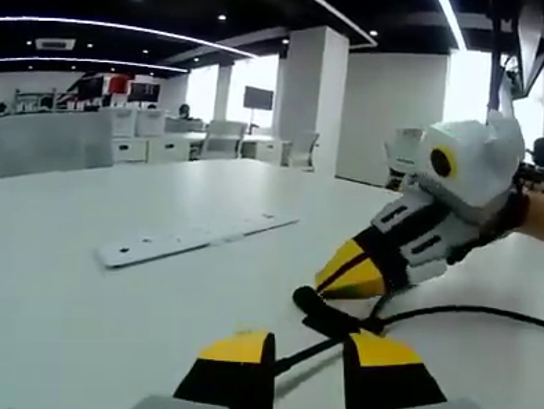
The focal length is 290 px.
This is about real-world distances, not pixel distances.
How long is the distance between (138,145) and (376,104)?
4.17 meters

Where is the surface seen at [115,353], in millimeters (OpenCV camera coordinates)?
(-105, 97, 153)

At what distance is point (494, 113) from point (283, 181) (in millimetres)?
601

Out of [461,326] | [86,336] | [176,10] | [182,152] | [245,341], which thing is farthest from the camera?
[176,10]

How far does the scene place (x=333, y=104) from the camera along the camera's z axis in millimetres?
4317

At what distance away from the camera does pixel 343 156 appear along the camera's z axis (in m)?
5.37

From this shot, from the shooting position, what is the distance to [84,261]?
25.5 centimetres

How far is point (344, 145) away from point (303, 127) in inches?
53.44

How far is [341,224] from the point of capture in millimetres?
454

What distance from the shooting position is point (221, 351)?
88 mm

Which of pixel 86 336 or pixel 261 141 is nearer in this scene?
pixel 86 336

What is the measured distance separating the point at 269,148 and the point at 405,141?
146.3 centimetres

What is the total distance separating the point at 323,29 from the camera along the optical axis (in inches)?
148.29

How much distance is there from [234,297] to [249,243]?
0.396ft

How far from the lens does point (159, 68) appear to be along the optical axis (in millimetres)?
5796

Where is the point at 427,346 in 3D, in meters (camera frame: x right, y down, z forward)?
(0.113, 0.109, 0.178)

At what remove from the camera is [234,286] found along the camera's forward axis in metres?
0.26

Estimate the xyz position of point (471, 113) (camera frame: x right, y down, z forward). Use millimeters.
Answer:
(3137, -1427, 3674)

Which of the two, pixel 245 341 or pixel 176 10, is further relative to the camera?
pixel 176 10

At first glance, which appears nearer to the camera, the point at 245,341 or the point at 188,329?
the point at 245,341

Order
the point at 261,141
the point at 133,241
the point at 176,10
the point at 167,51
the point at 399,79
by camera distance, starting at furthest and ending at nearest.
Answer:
the point at 167,51
the point at 399,79
the point at 176,10
the point at 261,141
the point at 133,241

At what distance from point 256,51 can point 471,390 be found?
6.43 metres

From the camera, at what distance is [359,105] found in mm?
4990
